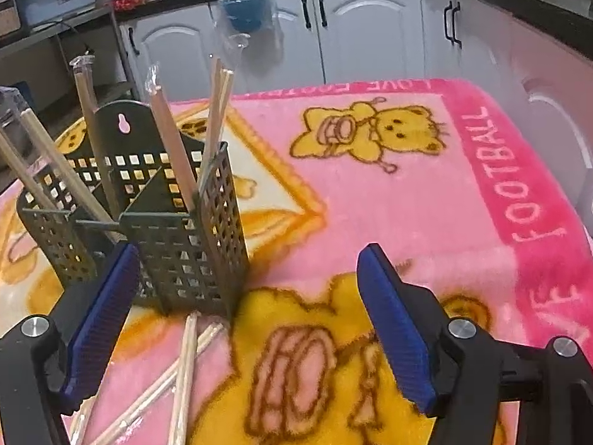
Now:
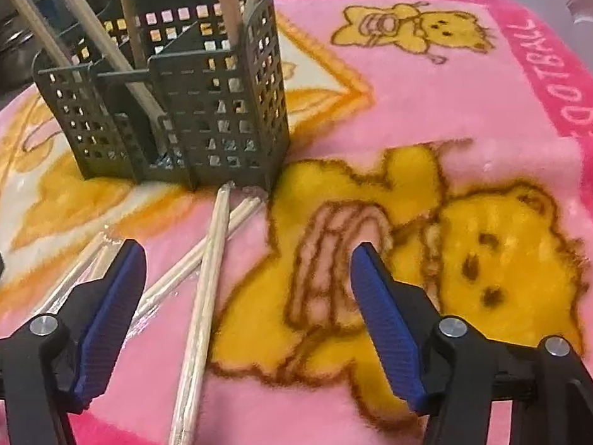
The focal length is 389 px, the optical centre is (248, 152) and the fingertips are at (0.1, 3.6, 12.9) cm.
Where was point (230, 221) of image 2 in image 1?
[197, 345]
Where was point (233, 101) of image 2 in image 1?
[194, 251]
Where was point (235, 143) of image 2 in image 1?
[198, 281]
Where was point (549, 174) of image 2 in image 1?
[484, 285]
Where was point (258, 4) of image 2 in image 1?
[212, 165]
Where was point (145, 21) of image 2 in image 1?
[115, 162]
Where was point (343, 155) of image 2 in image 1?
[294, 283]
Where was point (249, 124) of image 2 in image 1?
[209, 269]
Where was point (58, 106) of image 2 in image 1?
[42, 239]
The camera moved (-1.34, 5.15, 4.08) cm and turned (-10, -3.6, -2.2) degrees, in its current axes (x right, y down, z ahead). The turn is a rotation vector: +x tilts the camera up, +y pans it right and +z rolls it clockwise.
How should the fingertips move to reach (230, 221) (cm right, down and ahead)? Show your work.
Match in image 1: (197, 345)
Lens distortion: too large to triangulate
Depth ≈ 25.2 cm
Right of the camera = (x - centre x) · depth / focal length = (230 - 248) · 25.2 / 389 = -1.2 cm
Down from the camera = (y - centre y) · depth / focal length = (221 - 152) · 25.2 / 389 = 4.5 cm
Offset = (right, down, depth) - fingertips = (-1.2, 4.5, 25.2) - (0.1, 3.6, 12.9) = (-1.3, 0.9, 12.3) cm
Between the fingers? no
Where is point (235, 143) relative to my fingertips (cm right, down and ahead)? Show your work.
Match in image 1: (198, 281)
Lens distortion: too large to triangulate
Depth ≈ 25.1 cm
Right of the camera = (x - centre x) · depth / focal length = (235 - 248) · 25.1 / 389 = -0.8 cm
Down from the camera = (y - centre y) · depth / focal length = (143 - 152) · 25.1 / 389 = -0.6 cm
Offset = (right, down, depth) - fingertips = (-0.8, -0.6, 25.1) - (0.1, 3.6, 12.9) = (-0.9, -4.2, 12.2) cm
Between the fingers? no
